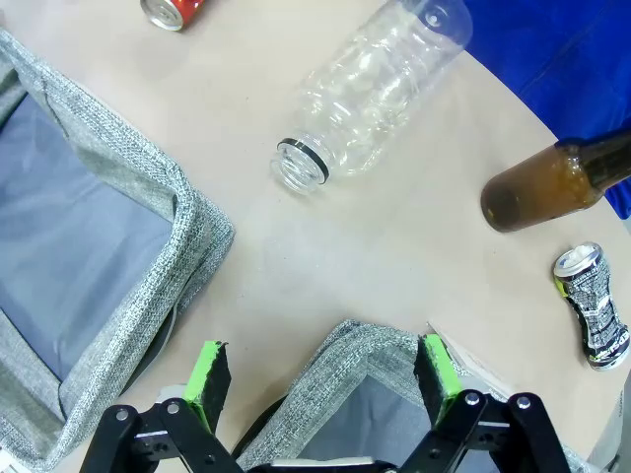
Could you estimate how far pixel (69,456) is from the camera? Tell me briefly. Roughly 21.2 centimeters from the viewpoint.
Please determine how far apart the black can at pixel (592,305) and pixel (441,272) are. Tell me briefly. About 16.8 centimeters.
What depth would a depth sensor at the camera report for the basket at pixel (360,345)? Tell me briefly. 18.2 centimeters.
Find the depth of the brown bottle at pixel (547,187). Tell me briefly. Depth: 21.9 centimeters.
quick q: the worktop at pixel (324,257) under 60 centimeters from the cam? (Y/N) Y.
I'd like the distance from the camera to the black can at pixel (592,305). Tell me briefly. Depth: 26.9 centimeters.
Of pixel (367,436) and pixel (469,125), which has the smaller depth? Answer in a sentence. I'd say pixel (367,436).
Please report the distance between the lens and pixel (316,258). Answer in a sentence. The camera is 27.1 centimeters from pixel (316,258).
